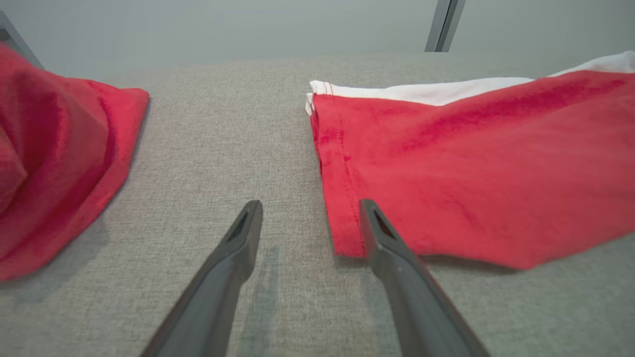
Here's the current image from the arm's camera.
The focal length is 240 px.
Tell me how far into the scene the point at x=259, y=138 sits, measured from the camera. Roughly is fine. It's roughly 7 inches from the lens.
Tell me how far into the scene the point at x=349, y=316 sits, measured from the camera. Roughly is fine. It's roughly 4 inches from the lens.
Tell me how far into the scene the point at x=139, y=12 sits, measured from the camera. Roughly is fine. It's roughly 19 inches from the lens.
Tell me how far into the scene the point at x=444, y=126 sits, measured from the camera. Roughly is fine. It's roughly 6 inches from the lens.
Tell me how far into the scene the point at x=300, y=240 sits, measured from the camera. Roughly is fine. It's roughly 5 inches from the lens.
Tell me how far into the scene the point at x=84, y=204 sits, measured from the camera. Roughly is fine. It's roughly 5 inches from the lens.
